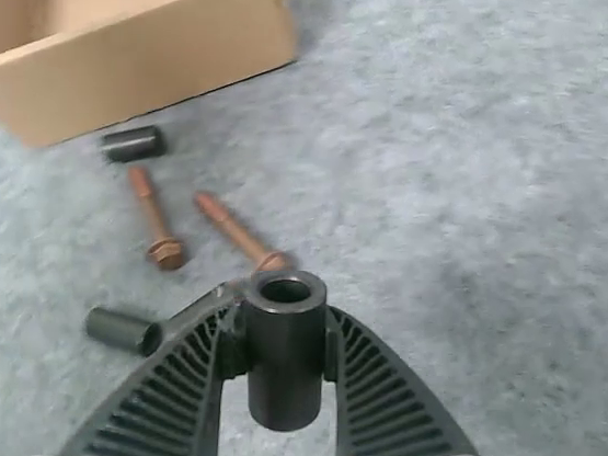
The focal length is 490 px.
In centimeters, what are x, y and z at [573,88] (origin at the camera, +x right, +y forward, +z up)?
(14.7, 26.8, 7.6)

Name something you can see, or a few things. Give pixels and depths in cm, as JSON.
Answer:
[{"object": "black hollow sleeve", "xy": [284, 356], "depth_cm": 11.6}]

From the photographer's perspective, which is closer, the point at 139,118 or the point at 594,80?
the point at 594,80

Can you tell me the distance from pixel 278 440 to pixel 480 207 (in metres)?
0.15

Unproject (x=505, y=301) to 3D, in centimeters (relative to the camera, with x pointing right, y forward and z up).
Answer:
(9.3, 22.5, -3.4)

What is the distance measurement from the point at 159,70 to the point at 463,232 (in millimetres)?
197

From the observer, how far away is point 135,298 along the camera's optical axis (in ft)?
0.87

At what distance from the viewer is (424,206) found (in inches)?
10.02

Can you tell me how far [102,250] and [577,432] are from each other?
251 mm

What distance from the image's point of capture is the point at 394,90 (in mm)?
293

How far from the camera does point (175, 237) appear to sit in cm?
27.8

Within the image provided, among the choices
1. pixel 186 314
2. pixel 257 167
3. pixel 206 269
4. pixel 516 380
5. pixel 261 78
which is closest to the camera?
pixel 516 380

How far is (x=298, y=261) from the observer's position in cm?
25.5

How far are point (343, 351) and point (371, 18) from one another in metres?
0.27

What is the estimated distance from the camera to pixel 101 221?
0.961ft

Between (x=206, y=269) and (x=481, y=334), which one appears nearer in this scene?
(x=481, y=334)

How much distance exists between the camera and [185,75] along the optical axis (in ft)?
0.99

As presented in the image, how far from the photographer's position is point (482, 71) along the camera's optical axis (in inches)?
11.24
